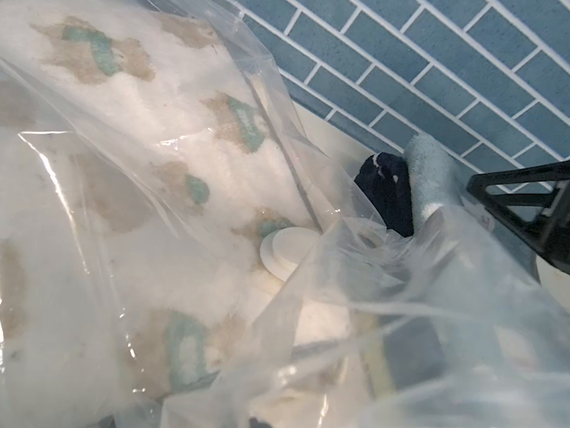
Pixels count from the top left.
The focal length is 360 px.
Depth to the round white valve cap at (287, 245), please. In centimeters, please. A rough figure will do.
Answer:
About 28 centimeters.
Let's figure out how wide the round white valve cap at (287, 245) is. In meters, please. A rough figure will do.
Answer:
About 0.03 meters.
